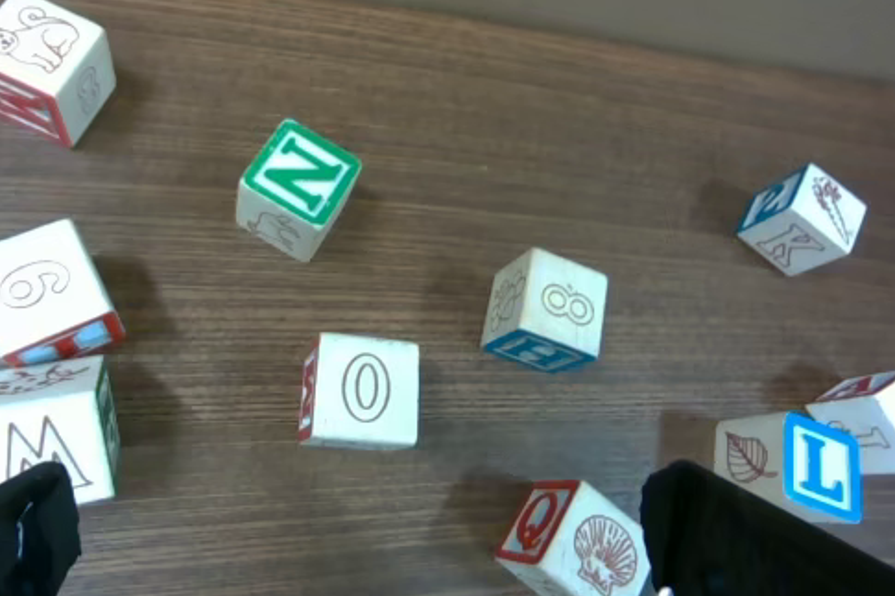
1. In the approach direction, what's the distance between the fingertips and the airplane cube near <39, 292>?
75 mm
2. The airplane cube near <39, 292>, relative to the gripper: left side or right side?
Left
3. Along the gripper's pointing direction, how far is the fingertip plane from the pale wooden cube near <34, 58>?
130 mm
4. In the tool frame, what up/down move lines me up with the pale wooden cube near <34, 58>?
53 mm up
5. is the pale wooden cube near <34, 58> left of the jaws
Yes
